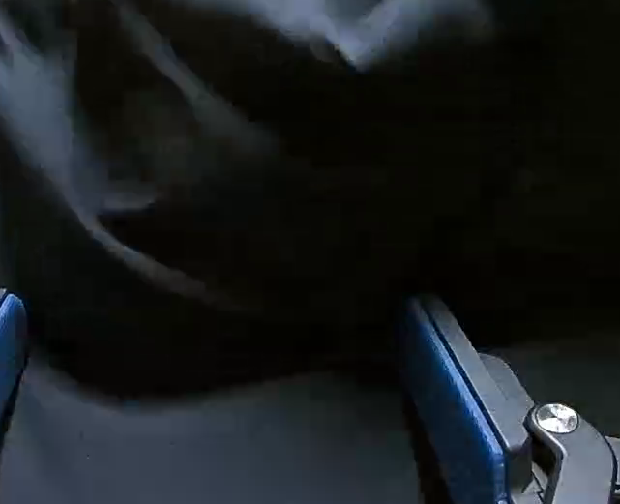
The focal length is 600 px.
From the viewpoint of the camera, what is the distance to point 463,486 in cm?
8.6

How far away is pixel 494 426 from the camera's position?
0.271 ft

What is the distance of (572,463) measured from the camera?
0.237 feet

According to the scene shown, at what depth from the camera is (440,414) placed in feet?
0.322

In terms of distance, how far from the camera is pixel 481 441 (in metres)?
0.082
